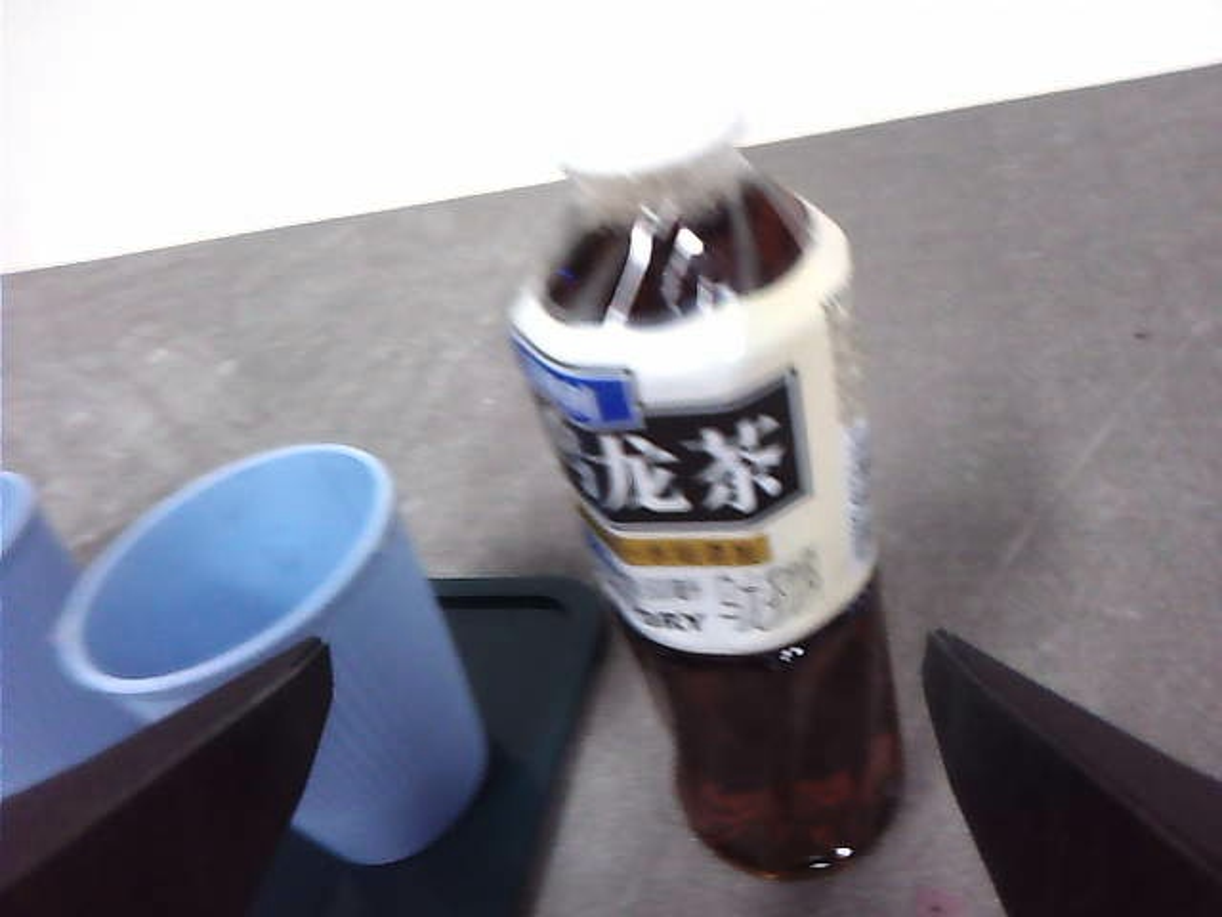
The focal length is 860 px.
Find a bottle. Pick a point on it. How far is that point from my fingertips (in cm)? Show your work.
Where the fingertips would meet: pixel (633, 662), depth ≈ 12.3 cm
Bottle: pixel (684, 335), depth ≈ 12.1 cm
Forward = object depth - fingertip depth = 12.1 - 12.3 = -0.2 cm
Right of the fingertips ≈ 0.7 cm
Down from the fingertips ≈ -4.7 cm
Straight-line distance = sqrt(forward^2 + right^2 + down^2) = sqrt((-0.2)^2 + 0.7^2 + (-4.7)^2) = 4.8 cm
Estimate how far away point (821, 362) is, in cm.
12.6
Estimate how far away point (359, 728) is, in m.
0.215
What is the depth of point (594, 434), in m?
0.134
